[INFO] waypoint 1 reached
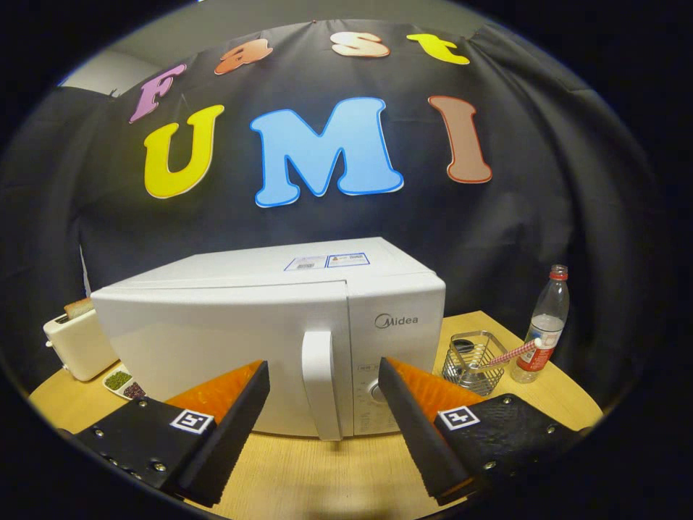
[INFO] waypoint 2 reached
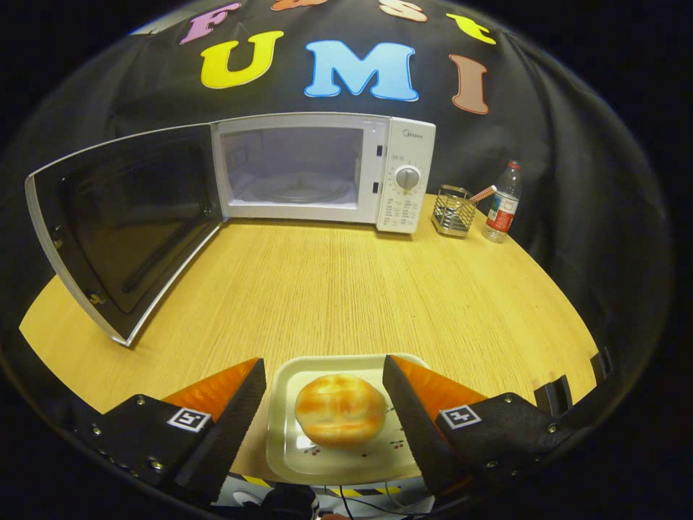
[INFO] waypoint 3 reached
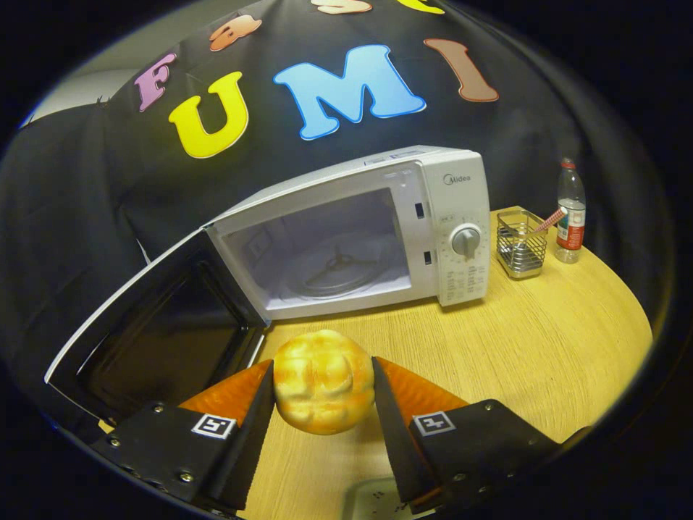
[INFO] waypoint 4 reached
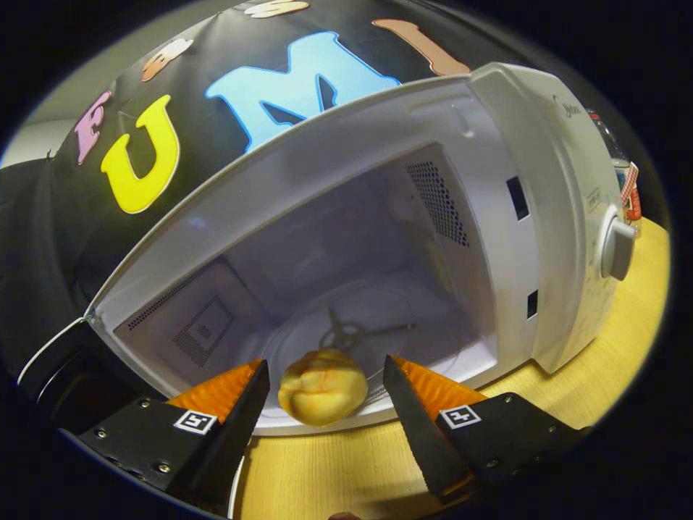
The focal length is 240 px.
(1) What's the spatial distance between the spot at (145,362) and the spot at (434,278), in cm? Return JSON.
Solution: {"value_cm": 30.3}
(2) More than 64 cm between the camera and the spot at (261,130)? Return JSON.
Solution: {"value": false}
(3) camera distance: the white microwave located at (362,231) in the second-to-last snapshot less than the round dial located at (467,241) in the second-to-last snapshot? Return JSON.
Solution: {"value": false}
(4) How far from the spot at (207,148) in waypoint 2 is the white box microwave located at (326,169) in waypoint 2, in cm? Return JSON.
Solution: {"value_cm": 22.8}
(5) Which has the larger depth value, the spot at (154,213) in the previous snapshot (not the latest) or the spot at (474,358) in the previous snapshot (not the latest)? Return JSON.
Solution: {"value": "spot at (154,213) in the previous snapshot (not the latest)"}
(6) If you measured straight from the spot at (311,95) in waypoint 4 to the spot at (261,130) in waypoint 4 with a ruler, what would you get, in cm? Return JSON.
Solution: {"value_cm": 12.8}
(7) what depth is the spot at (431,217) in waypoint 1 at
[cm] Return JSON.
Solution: {"value_cm": 52.3}
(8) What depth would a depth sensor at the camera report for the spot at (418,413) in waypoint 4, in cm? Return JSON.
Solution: {"value_cm": 7.8}
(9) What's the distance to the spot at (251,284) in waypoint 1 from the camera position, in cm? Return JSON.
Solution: {"value_cm": 17.0}
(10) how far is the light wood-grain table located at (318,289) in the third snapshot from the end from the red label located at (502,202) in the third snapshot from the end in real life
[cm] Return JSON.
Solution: {"value_cm": 43.5}
